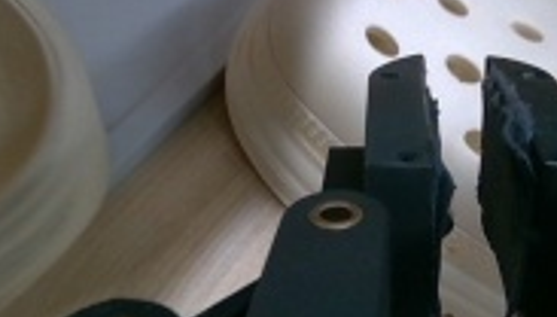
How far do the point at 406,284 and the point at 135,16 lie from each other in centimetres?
16.4

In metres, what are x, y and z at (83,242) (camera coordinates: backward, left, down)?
(-0.202, 0.054, 0.023)

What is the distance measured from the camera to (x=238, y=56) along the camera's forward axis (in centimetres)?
19.9

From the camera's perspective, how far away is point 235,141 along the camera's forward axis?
22.0cm

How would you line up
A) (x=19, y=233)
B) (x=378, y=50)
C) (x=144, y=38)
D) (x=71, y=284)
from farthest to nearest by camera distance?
(x=144, y=38) → (x=71, y=284) → (x=378, y=50) → (x=19, y=233)

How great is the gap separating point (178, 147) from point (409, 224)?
0.146 meters

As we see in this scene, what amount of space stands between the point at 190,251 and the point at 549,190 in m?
0.144

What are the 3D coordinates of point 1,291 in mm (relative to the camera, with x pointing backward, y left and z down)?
(-162, 60, 29)

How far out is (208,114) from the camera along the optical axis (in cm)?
22.2

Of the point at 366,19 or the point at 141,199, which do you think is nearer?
the point at 366,19

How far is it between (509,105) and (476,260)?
3.70 inches

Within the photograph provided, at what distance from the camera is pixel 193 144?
0.714 ft

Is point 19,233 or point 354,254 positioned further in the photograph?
point 19,233

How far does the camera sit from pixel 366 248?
0.068 meters

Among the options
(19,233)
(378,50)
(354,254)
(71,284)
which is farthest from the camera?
(71,284)

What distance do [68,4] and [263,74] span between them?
75 mm

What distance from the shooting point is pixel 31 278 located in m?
0.167

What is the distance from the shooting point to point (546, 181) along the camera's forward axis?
74mm

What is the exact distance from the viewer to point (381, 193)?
0.256 ft

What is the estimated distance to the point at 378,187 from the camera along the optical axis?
0.255ft

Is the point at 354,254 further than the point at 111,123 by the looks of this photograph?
No

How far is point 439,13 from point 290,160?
58mm

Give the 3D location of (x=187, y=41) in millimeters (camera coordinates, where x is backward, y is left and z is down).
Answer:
(-221, 29, -38)
